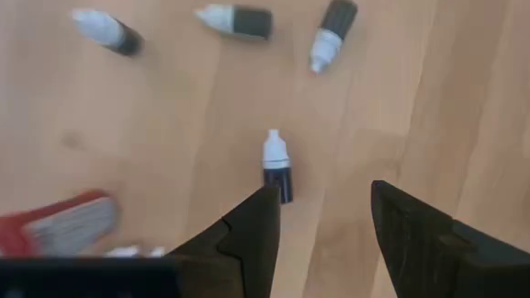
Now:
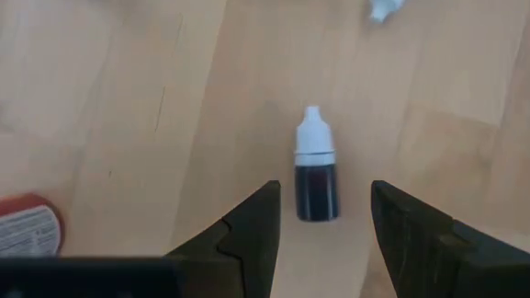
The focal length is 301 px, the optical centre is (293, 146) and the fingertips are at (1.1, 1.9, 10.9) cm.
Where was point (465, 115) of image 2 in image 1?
[382, 131]
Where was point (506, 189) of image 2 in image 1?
[413, 181]
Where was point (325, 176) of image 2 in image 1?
[282, 175]
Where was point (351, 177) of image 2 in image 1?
[300, 175]
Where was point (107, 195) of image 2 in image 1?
[142, 191]
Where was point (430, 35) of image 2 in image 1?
[356, 77]
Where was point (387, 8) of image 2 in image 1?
[321, 64]
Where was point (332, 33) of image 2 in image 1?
[287, 78]
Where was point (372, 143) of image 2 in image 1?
[316, 152]
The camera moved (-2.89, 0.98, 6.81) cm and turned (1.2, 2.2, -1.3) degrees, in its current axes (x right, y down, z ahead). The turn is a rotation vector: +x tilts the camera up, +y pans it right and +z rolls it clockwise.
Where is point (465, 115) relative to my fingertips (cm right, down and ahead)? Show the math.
Match in image 1: (382, 131)
Lens distortion: small
Without the rotation = (382, 131) rotated by (-1.2, -2.2, 1.3) degrees = (370, 139)
Shift in x = 370 − 465 = -95 px
Pixels from centre = 370 − 293 = 77 px
Depth = (focal length × move right − pixels from centre × move ahead) / shift = (301 × (-2.89) − 77 × 6.81) / (-95) = (-869.89 − 524.37) / (-95) = -1394.26 / (-95) = 14.7 cm
Right of the camera = (x − centre x) × depth / focal length = (465 − 293) × 14.7 / 301 = 8.4 cm
Down from the camera = (y − centre y) × depth / focal length = (115 − 146) × 14.7 / 301 = -1.5 cm
Offset = (right, down, depth) − fingertips = (8.4, -1.5, 14.7) − (1.1, 1.9, 10.9) = (7.3, -3.4, 3.8) cm
Would closing now pinch that exact spot? no
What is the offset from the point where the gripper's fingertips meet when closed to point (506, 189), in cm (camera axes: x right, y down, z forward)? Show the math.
Match in image 1: (413, 181)
Lens distortion: small
Without the rotation = (413, 181) rotated by (-1.2, -2.2, 1.3) degrees = (399, 189)
Shift in x = 399 − 506 = -107 px
Pixels from centre = 399 − 293 = 106 px
Depth = (focal length × move right − pixels from centre × move ahead) / shift = (301 × (-2.89) − 106 × 6.81) / (-107) = (-869.89 − 721.86) / (-107) = -1591.75 / (-107) = 14.9 cm
Right of the camera ≈ 10.7 cm
Down from the camera ≈ 2.2 cm
Offset = (right, down, depth) − fingertips = (10.7, 2.2, 14.9) − (1.1, 1.9, 10.9) = (9.6, 0.3, 4.0) cm
Would closing now pinch that exact spot? no
